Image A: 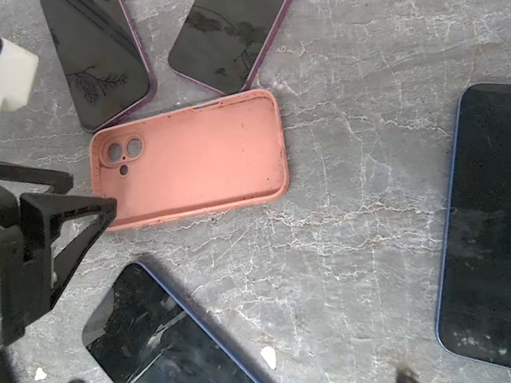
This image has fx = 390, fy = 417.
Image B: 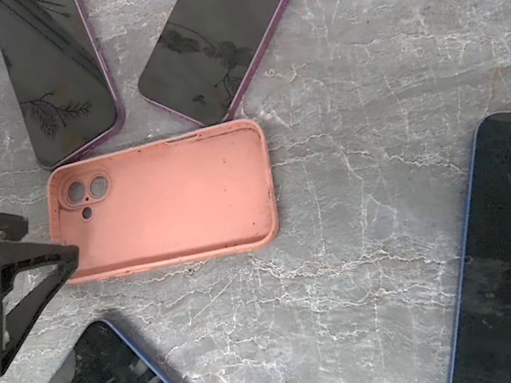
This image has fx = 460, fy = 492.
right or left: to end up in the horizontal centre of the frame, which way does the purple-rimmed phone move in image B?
right
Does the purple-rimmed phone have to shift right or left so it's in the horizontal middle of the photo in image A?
right
